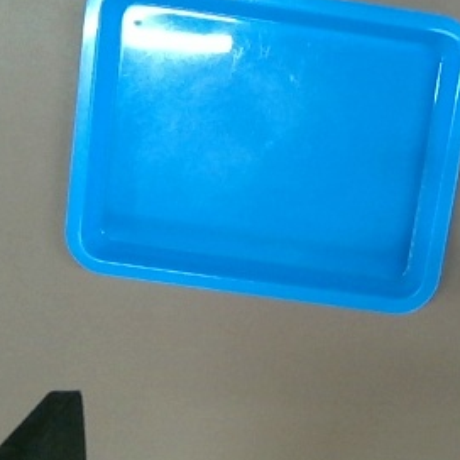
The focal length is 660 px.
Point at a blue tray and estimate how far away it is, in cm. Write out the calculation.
Location: (269, 136)
Opposite edges: (76, 115), (457, 170)
Apparent size = sqrt((457 - 76)**2 + (170 - 115)**2) = 385 px
Real size ~ 33.2 cm
Depth = focal length * real size / apparent size = 660 * 33.2 / 385 = 56.9 cm
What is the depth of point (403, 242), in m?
0.613
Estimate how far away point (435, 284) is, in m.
0.591
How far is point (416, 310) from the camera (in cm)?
62.5
